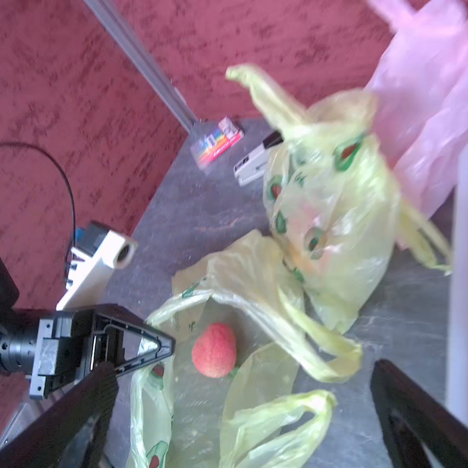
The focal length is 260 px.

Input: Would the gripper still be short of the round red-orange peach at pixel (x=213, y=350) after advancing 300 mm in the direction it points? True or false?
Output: False
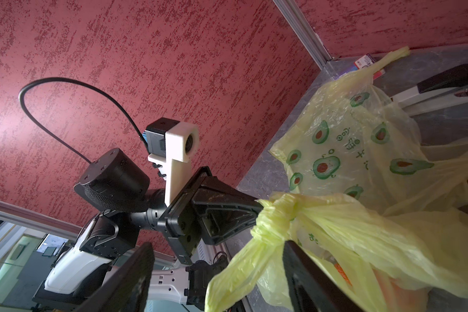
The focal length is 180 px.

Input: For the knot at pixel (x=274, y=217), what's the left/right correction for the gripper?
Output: Measured sideways from the fingers, the position of the knot at pixel (x=274, y=217) is 49 mm to the right.
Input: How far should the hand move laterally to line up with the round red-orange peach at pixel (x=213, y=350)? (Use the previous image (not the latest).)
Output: The left/right displacement of the round red-orange peach at pixel (x=213, y=350) relative to the tool tip is 38 mm to the left.
